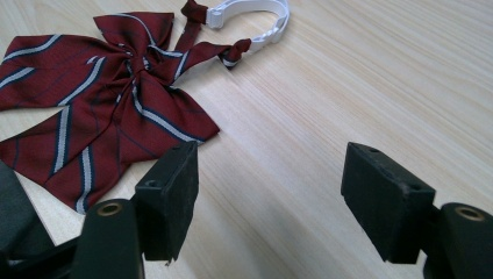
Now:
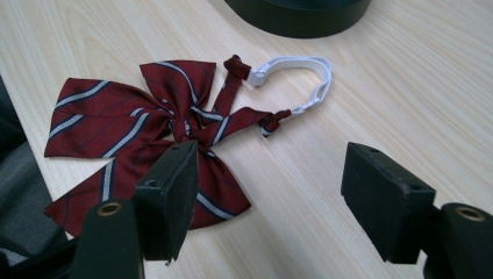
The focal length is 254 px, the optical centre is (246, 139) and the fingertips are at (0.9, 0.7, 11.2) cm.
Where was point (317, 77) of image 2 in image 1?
[276, 17]
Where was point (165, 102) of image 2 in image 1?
[122, 46]
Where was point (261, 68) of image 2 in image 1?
[217, 7]
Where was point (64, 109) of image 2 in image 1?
[12, 62]
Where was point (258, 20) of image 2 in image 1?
out of view
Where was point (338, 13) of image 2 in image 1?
out of view
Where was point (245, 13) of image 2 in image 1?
out of view
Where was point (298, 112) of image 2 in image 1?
[258, 41]
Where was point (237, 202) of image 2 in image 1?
[205, 129]
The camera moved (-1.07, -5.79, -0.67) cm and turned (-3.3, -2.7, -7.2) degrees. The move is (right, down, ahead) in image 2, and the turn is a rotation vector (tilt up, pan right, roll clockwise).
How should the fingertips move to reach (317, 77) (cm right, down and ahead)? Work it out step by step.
In image 1: (276, 17)
Lens distortion: small
Without the rotation = (276, 17) rotated by (3.3, 2.7, 7.2) degrees = (306, 3)
Shift in y = 3 - 77 = -74 px
Pixels from centre = 3 - 139 = -136 px
Depth = (focal length * move down - pixels from centre * move ahead) / shift = (254 * (-5.79) - (-136) * (-0.67)) / (-74) = (-1470.66 - 91.12) / (-74) = -1561.78 / (-74) = 21.1 cm
Right of the camera = (x - centre x) * depth / focal length = (317 - 246) * 21.1 / 254 = 5.9 cm
Down from the camera = (y - centre y) * depth / focal length = (77 - 139) * 21.1 / 254 = -5.2 cm
Offset = (right, down, depth) - fingertips = (5.9, -5.2, 21.1) - (0.9, 0.7, 11.2) = (5.0, -5.9, 9.9) cm
Is that point where the fingertips would close? no
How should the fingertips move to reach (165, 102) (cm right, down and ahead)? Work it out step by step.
In image 1: (122, 46)
Lens distortion: small
Without the rotation = (122, 46) rotated by (3.3, 2.7, 7.2) degrees = (147, 17)
Shift in y = 17 - 102 = -85 px
Pixels from centre = 17 - 139 = -122 px
Depth = (focal length * move down - pixels from centre * move ahead) / shift = (254 * (-5.79) - (-122) * (-0.67)) / (-85) = (-1470.66 - 81.74) / (-85) = -1552.4 / (-85) = 18.3 cm
Right of the camera = (x - centre x) * depth / focal length = (165 - 246) * 18.3 / 254 = -5.8 cm
Down from the camera = (y - centre y) * depth / focal length = (102 - 139) * 18.3 / 254 = -2.7 cm
Offset = (right, down, depth) - fingertips = (-5.8, -2.7, 18.3) - (0.9, 0.7, 11.2) = (-6.7, -3.4, 7.1) cm
Is that point where the fingertips would close? no
